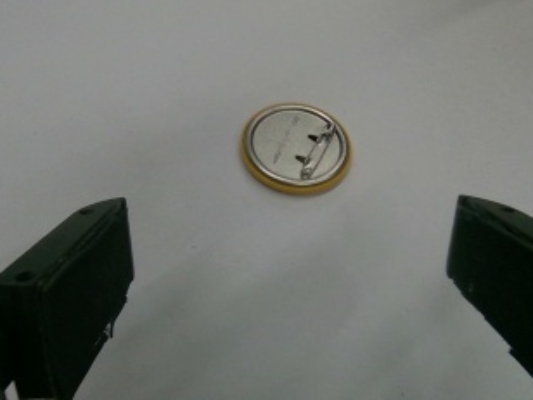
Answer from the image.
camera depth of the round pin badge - 153 mm
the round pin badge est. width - 44 mm
